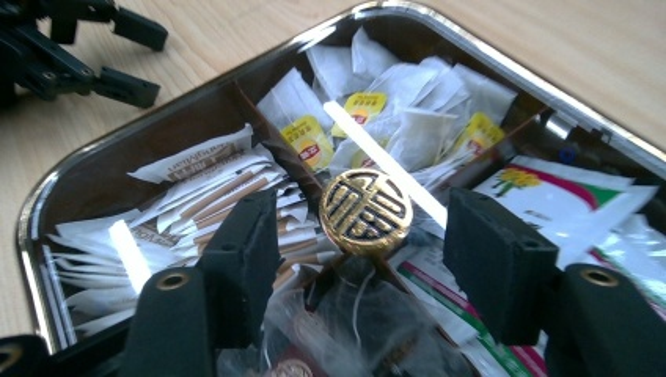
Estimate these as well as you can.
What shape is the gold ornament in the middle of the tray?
Round, like a disc
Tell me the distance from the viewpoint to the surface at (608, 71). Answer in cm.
25.8 cm
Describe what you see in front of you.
A dark, shiny divided tray sits on a light wooden surface, with a gold openwork knob at its centre. Its compartments hold tea bags with yellow tags, slim paper packets, white packets with green and magenta markings, and items in clear plastic wrapping. Black gripper fingers reach in from the bottom of the view, and another black mechanical part is visible at the upper left.
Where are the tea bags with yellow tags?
They are in a compartment of the dark tray, on the far side of the gold knob.
